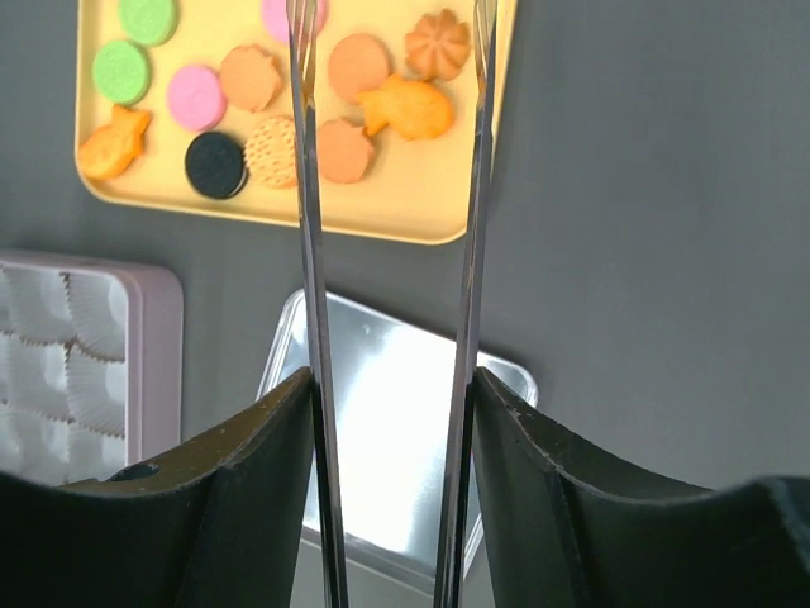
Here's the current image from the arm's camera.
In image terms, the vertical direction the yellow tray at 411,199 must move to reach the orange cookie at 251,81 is up.
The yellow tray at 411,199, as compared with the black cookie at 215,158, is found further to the right in the image.
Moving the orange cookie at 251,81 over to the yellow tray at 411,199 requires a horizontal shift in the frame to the right.
